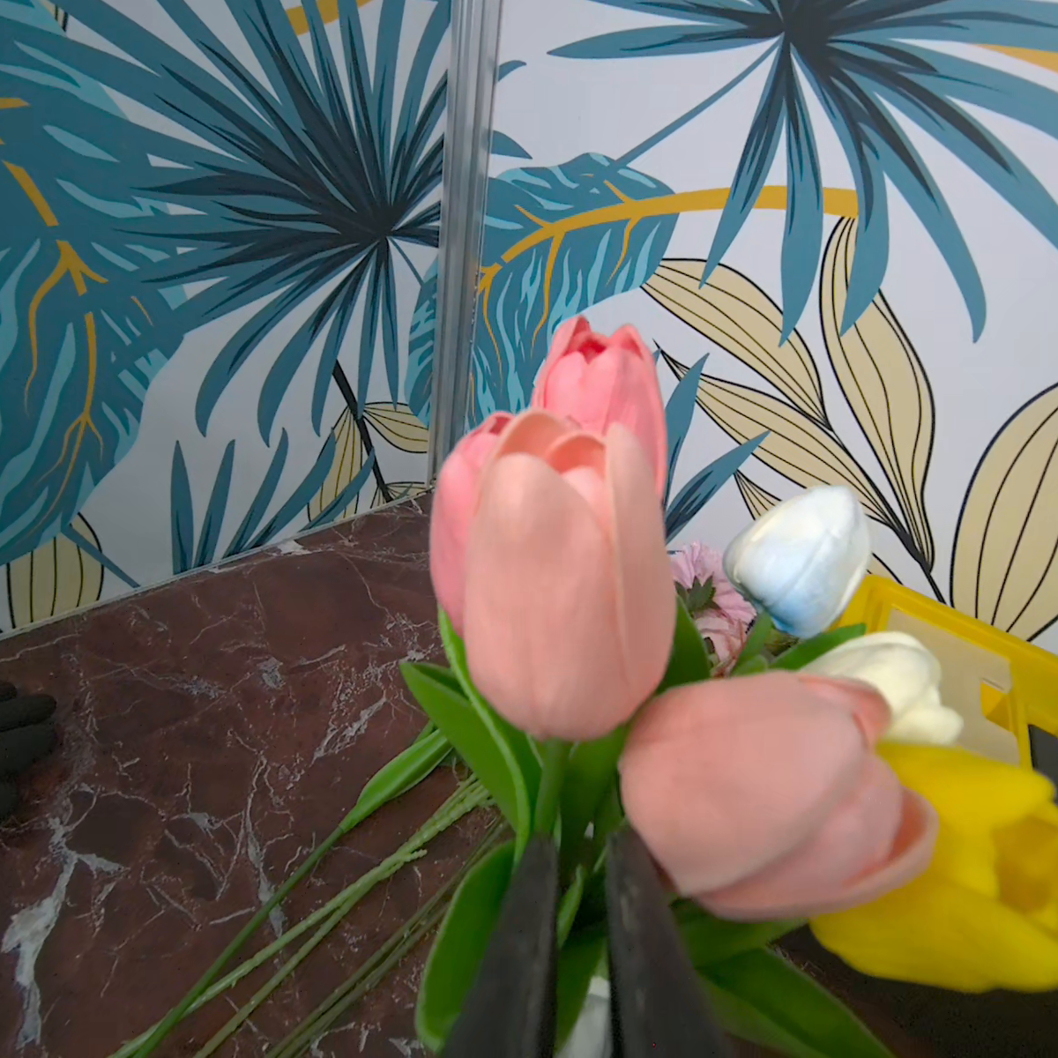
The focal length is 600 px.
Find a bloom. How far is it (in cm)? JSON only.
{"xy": [569, 607], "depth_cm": 7.9}
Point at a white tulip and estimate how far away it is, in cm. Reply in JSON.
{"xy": [799, 556], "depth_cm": 16.1}
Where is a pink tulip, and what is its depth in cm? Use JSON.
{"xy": [599, 383], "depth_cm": 12.8}
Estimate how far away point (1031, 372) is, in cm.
38.0
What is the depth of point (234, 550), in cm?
63.0
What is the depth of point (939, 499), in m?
0.433
